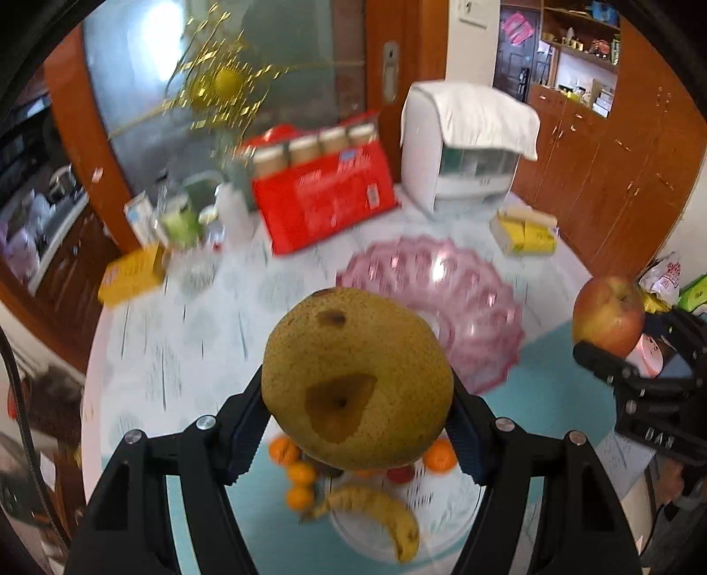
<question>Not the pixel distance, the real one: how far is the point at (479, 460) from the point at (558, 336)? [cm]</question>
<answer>roughly 46.3 centimetres</answer>
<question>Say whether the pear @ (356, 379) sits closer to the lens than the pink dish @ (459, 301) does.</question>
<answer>yes</answer>
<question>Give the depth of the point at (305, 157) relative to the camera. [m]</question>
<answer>Around 0.435 metres.</answer>
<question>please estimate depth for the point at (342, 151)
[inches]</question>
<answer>Somewhere near 17.8 inches.</answer>
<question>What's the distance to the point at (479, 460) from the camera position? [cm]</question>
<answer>Looks like 6.3 centimetres.</answer>
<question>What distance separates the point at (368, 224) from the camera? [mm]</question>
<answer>The camera is 565 millimetres from the point at (368, 224).</answer>
